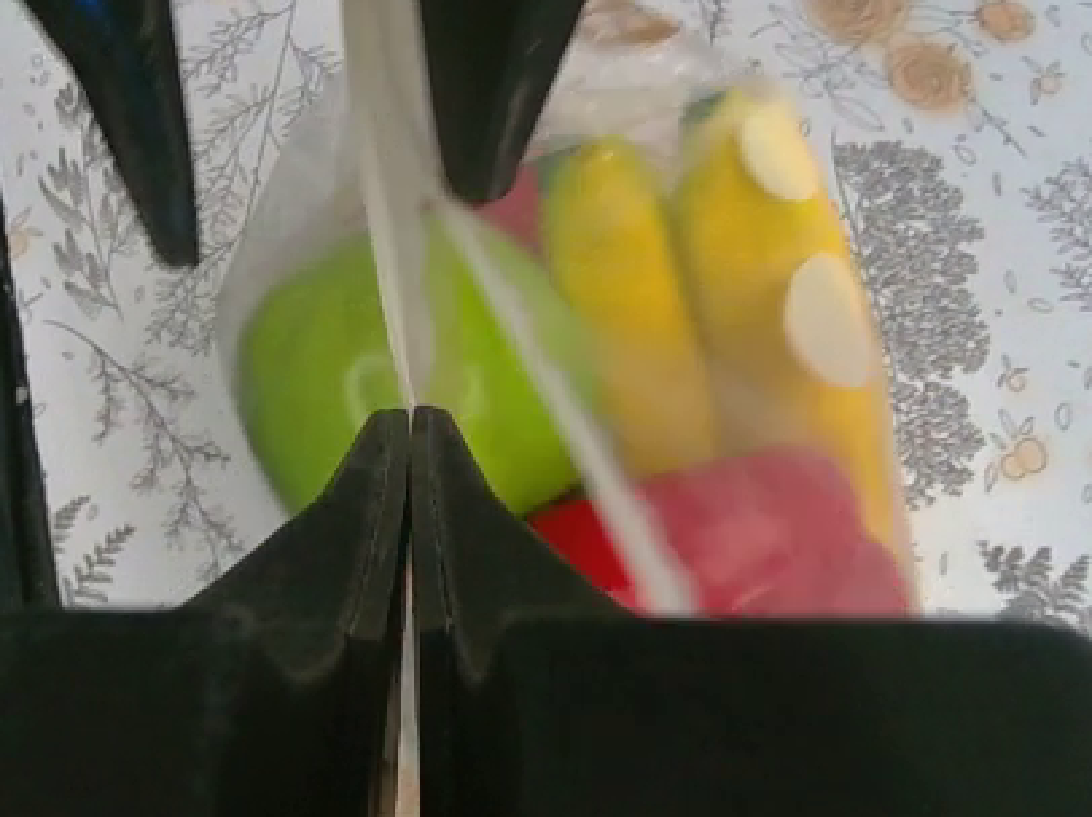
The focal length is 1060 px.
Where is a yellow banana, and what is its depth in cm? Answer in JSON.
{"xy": [609, 229], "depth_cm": 22.4}
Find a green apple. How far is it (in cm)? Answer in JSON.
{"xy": [316, 372], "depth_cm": 21.1}
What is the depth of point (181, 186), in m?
0.13
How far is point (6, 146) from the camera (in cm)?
40.9
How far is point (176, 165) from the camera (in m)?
0.12
